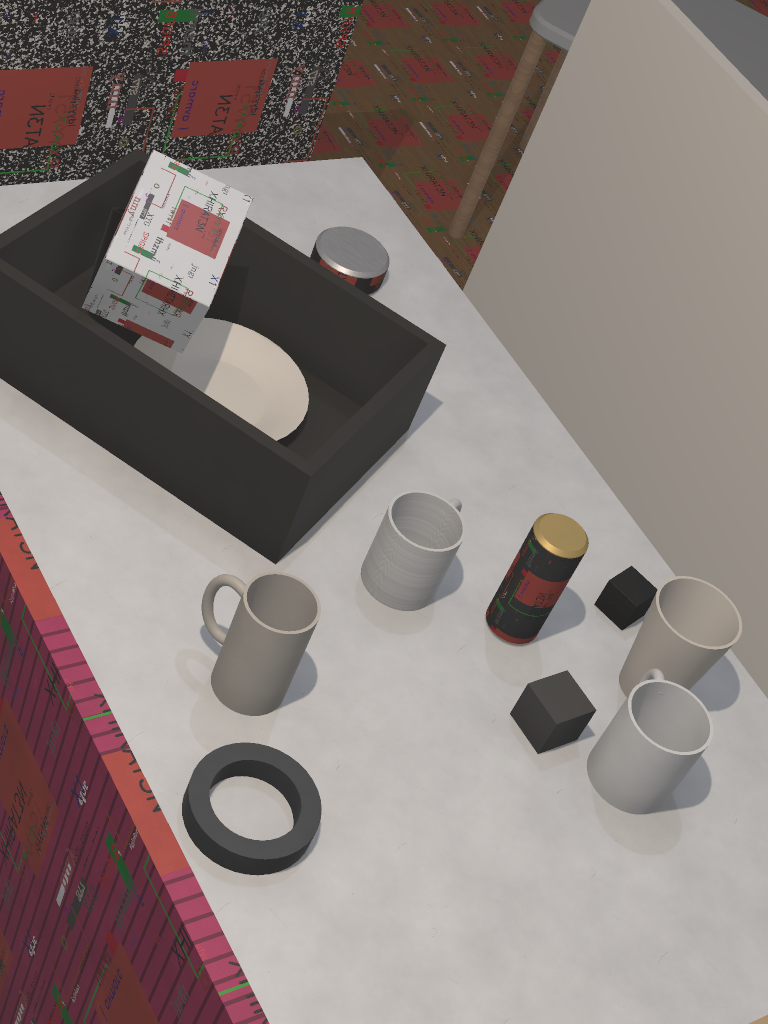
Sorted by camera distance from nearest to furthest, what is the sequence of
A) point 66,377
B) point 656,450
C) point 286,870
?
point 286,870 → point 66,377 → point 656,450

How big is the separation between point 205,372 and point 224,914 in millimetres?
607

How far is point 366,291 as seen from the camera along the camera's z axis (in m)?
1.904

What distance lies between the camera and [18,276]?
1.579 m

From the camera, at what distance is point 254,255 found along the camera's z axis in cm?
174.7

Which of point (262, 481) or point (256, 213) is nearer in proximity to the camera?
point (262, 481)

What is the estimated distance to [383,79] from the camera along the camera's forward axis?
3453 mm

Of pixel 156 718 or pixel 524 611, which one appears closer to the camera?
pixel 156 718

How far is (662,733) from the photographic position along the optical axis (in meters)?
1.560

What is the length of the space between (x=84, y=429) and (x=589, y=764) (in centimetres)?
56.3

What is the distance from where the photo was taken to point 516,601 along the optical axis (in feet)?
5.200

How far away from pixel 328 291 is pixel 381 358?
85 mm

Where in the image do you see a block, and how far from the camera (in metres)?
(626, 597), 1.661 metres

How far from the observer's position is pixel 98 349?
156.7 cm

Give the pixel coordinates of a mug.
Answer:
(640,761)

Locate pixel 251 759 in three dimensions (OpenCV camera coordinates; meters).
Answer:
(-0.108, 0.202, 1.414)

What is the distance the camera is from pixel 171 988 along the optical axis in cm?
104.6

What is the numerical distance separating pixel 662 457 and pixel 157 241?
82.0 centimetres

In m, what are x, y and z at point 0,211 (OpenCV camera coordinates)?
(-0.403, -0.316, 1.821)
